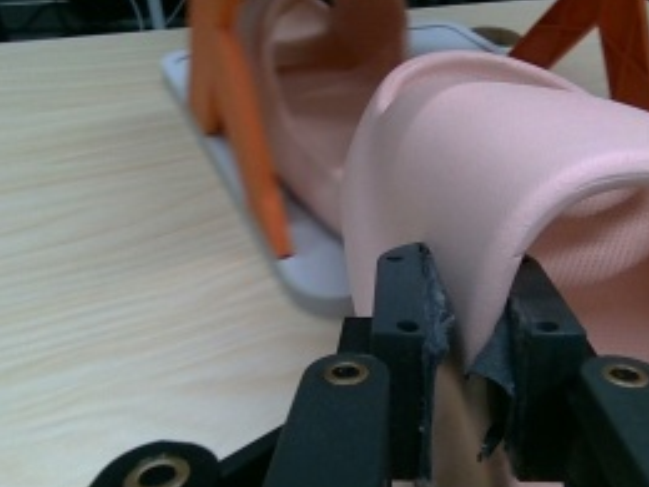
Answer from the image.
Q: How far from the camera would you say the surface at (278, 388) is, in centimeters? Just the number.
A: 19.6
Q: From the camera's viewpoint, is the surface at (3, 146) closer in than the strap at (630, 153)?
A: No
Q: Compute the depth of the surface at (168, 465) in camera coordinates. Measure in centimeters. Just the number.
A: 6.4
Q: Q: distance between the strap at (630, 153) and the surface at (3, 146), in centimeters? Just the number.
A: 32.6
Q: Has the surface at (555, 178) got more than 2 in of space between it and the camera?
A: Yes
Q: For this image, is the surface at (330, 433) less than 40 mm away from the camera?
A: No
